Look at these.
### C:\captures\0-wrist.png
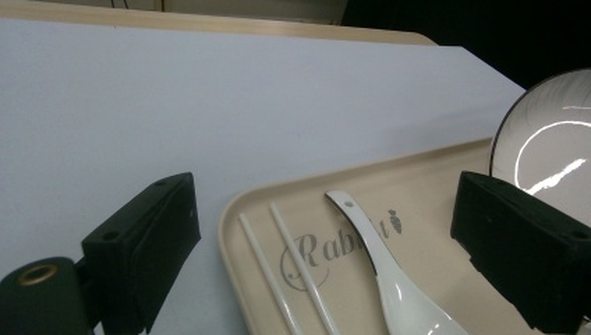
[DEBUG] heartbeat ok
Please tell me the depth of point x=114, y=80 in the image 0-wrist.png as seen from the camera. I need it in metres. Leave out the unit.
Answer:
0.247
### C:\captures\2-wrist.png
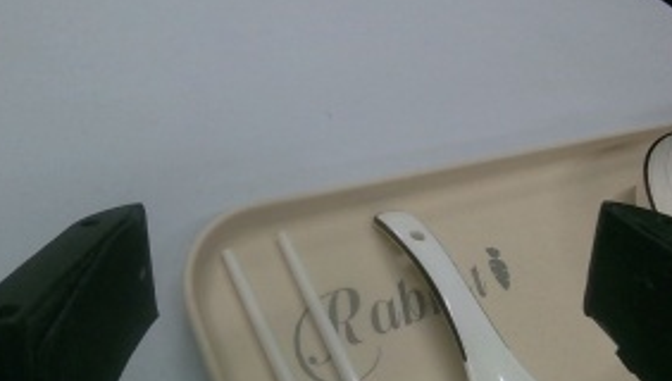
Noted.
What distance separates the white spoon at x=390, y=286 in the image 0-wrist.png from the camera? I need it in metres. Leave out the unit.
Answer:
0.169
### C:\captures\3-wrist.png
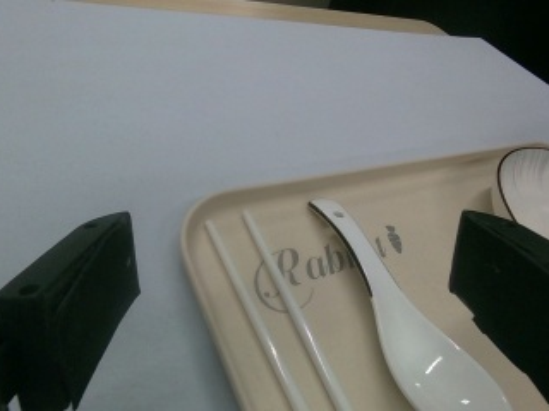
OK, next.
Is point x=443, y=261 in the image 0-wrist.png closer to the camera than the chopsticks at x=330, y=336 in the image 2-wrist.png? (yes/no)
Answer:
no
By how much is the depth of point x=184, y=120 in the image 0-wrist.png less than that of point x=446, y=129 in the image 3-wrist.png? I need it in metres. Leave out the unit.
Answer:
0.112
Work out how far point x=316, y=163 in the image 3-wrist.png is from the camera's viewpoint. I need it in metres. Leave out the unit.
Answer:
0.255
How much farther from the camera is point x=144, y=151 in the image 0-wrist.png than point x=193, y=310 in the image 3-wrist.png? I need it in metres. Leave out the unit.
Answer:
0.048
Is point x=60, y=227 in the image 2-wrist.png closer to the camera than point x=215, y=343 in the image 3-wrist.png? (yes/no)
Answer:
no
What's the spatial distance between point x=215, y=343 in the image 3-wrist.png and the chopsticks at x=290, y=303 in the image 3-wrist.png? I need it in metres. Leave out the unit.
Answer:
0.042
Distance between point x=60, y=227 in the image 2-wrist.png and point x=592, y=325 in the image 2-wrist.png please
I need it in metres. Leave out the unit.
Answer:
0.203
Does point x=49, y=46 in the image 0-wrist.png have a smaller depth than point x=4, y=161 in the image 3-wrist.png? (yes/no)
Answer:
no
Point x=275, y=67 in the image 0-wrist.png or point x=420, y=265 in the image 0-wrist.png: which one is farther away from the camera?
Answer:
point x=275, y=67 in the image 0-wrist.png
